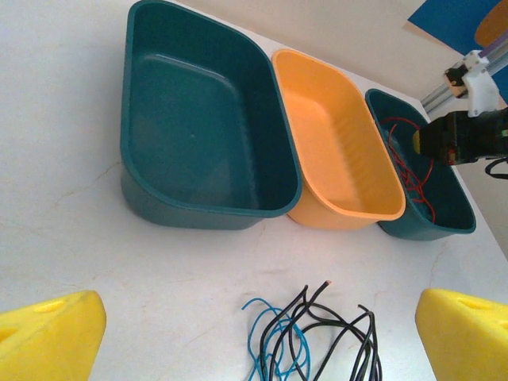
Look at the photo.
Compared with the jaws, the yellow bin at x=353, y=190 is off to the right.
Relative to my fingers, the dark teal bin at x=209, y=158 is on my left.
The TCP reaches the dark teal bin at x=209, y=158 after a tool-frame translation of 2.0 inches to the left, 1.7 inches down and 9.7 inches forward.
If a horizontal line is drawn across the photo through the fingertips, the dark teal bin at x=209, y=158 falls above it.
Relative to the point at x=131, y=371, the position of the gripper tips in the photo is higher.
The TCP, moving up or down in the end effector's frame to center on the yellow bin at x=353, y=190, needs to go 4.6 inches down.
